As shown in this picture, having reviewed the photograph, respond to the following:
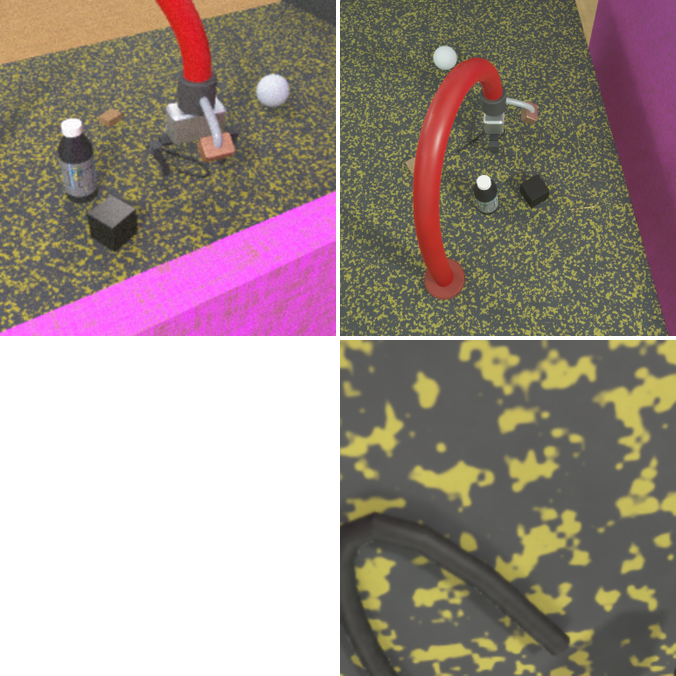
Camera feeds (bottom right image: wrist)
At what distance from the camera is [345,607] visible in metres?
0.117

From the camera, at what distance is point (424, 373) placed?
0.334ft

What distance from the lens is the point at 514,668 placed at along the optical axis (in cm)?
13.6

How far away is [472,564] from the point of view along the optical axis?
11.5 centimetres

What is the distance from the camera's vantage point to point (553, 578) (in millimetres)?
124

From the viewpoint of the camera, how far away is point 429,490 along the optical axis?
0.368 ft

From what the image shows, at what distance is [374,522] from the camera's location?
10.9 cm

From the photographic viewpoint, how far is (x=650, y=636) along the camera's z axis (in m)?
0.134
